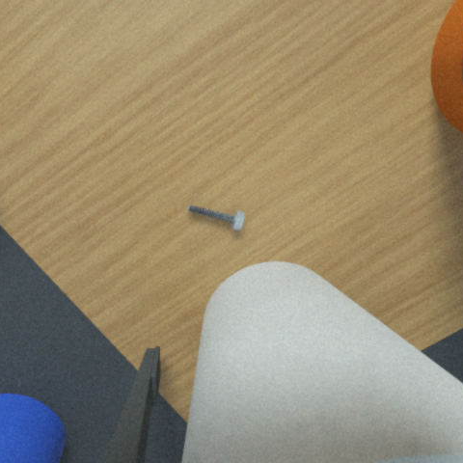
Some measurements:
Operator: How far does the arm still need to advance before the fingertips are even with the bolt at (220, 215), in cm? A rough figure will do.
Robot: 1 centimeter
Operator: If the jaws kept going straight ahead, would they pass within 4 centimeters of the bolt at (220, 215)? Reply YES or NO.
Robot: NO
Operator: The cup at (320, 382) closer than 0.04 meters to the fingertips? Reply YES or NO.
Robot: NO
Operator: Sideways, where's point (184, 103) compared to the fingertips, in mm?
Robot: left 18 millimeters
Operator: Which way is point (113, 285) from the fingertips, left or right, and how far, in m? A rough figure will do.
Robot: left 0.05 meters
